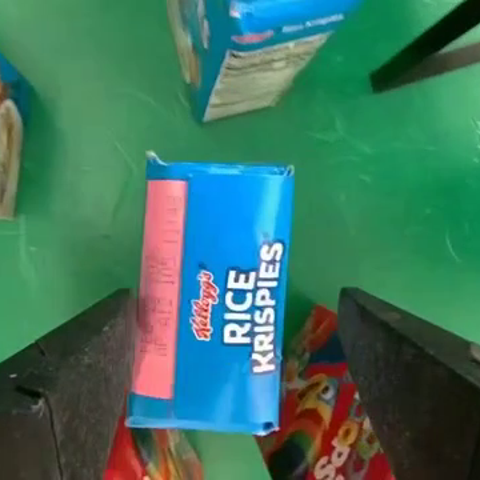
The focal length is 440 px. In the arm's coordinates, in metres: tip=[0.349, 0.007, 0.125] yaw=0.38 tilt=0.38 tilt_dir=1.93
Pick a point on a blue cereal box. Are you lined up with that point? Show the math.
Blue cereal box: at (212, 296)
Spot straight below the gripper: (247, 313)
Offset right in the picture ≈ -0.008 m
Offset up in the picture ≈ 0.004 m
Picture right, in the arm's axes = (cos(yaw), sin(yaw)) = (cos(0.38), sin(0.38)) = (0.929, 0.371)
Picture up, in the arm's axes = (-sin(yaw), cos(yaw)) = (-0.371, 0.929)
Move = offset right × picture right + offset up × picture up = -0.008 × (0.929, 0.371) + 0.004 × (-0.371, 0.929) = (-0.009, 0.001) m
Target = tip + move = (0.349, 0.007) + (-0.009, 0.001) = (0.340, 0.008) m
Distance to move = √((-0.009)² + 0.001²) = 0.009 m
Lined up (within 0.02 m)? 0.009 < 0.02, so yes
